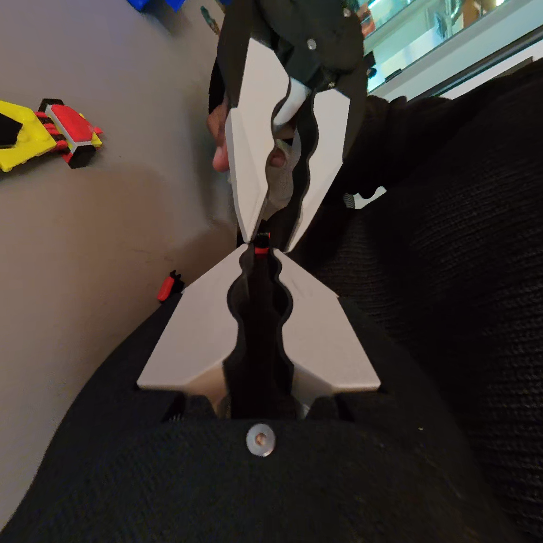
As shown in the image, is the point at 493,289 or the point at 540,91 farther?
the point at 540,91

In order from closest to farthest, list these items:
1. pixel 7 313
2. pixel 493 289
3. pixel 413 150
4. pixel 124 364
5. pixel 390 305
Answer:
pixel 124 364 → pixel 7 313 → pixel 493 289 → pixel 390 305 → pixel 413 150

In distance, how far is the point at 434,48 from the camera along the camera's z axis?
7.348ft

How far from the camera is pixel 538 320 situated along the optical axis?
134mm

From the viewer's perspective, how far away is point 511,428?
12.8 cm

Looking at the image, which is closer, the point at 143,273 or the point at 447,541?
the point at 447,541

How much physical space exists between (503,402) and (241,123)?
0.643 feet

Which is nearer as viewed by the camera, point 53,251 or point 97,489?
point 97,489

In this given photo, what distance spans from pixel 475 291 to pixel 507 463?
89 millimetres

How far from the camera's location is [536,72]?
0.715 ft

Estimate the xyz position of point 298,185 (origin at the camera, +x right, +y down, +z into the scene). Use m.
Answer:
(0.015, -0.049, 0.142)

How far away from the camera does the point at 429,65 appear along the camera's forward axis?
2.24 metres

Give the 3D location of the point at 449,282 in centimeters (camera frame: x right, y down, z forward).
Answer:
(11.9, 0.7, 16.9)

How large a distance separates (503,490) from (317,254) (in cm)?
18.0

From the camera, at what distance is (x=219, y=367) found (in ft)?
0.22

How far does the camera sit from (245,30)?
124 mm

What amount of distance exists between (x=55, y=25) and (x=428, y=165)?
29.3 cm

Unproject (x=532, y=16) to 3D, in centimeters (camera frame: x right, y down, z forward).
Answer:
(198.6, -194.5, 194.3)

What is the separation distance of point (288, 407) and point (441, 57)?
317.6 centimetres

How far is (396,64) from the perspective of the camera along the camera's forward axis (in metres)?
3.40

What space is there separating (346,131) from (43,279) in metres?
0.17

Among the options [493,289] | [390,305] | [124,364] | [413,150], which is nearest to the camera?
[124,364]

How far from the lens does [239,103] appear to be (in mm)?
119
